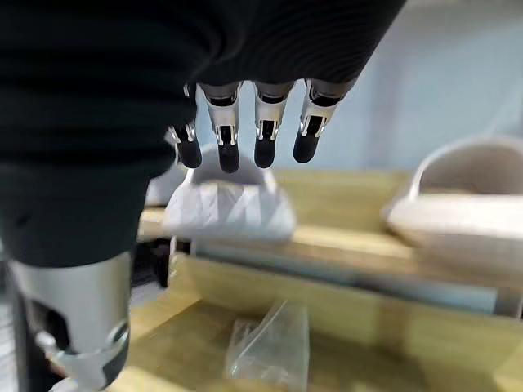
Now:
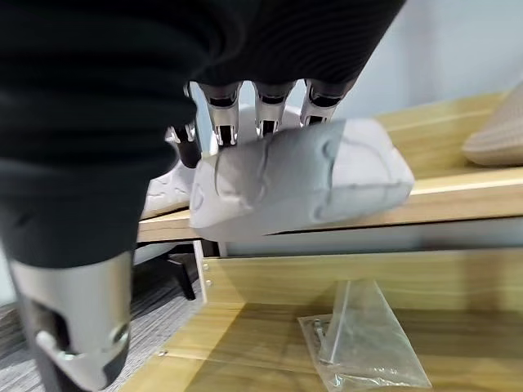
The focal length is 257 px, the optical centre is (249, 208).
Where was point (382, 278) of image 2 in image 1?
[313, 303]
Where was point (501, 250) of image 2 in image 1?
[412, 303]
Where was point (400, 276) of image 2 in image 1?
[328, 305]
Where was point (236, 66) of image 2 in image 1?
on the gripper
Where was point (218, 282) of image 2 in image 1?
[181, 276]
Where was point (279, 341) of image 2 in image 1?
[211, 334]
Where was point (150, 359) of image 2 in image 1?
hidden
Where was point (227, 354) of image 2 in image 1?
[166, 333]
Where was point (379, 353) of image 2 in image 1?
[280, 357]
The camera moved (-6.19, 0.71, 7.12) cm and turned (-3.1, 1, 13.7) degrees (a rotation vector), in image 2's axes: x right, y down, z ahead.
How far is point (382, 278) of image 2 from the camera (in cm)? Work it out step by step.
Same point in image 1: (313, 303)
Lens distortion: small
With the camera's turn undone = (313, 303) rotated by (3.1, -1, -13.7) degrees = (326, 270)
Shift in x = 326 - 382 = -56 px
Pixels from centre = 326 - 249 = 77 px
Depth = (focal length * move right - pixels from centre * move ahead) / shift = (257 * (-6.19) - 77 * 7.12) / (-56) = (-1590.83 - 548.24) / (-56) = -2139.07 / (-56) = 38.2 cm
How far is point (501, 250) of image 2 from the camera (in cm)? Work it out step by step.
Same point in image 1: (412, 303)
Lens distortion: small
With the camera's turn undone = (412, 303) rotated by (3.1, -1, -13.7) degrees = (419, 247)
Shift in x = 419 - 501 = -82 px
Pixels from centre = 419 - 249 = 170 px
Depth = (focal length * move right - pixels from centre * move ahead) / shift = (257 * (-6.19) - 170 * 7.12) / (-82) = (-1590.83 - 1210.4) / (-82) = -2801.23 / (-82) = 34.2 cm
